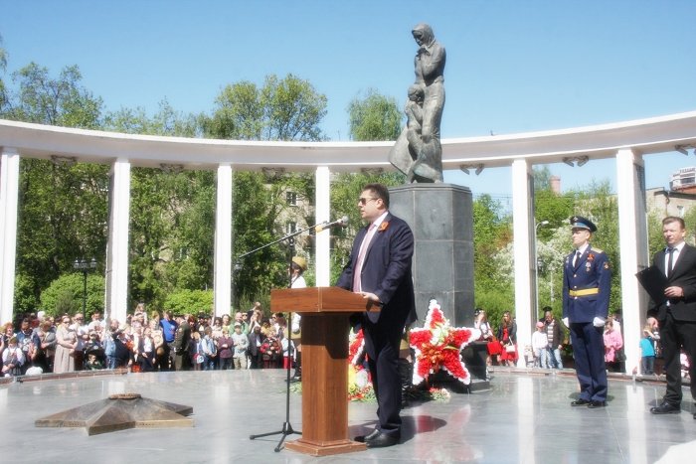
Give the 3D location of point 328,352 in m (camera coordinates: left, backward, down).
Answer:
(0.14, -5.55, 0.88)

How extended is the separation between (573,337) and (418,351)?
1.80m

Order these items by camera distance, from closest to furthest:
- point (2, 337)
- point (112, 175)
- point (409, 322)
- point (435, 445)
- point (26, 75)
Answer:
1. point (435, 445)
2. point (409, 322)
3. point (2, 337)
4. point (112, 175)
5. point (26, 75)

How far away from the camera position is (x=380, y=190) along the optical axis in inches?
247

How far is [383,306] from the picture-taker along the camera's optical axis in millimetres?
5969

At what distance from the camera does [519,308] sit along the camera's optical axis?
22062 millimetres

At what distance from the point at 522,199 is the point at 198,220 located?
78.7ft

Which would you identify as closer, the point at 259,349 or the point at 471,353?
the point at 471,353

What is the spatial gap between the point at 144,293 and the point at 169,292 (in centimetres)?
182

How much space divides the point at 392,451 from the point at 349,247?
145ft

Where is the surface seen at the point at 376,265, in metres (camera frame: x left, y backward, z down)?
(-0.23, -6.09, 0.27)

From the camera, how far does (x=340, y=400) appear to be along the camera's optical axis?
219 inches

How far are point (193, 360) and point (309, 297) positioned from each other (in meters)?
13.4

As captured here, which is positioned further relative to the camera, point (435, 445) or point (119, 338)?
point (119, 338)

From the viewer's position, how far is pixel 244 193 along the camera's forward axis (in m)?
44.8

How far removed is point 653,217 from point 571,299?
1869 inches

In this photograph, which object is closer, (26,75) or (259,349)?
(259,349)

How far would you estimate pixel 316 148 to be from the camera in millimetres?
23547

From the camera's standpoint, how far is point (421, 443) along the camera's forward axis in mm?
5949

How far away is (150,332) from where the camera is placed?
17.4 meters

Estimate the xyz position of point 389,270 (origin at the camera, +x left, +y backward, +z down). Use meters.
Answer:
(-0.32, -5.89, 0.30)

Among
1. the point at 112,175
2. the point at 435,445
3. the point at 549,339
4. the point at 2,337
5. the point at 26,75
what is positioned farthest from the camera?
the point at 26,75

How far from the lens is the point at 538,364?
19.6 metres
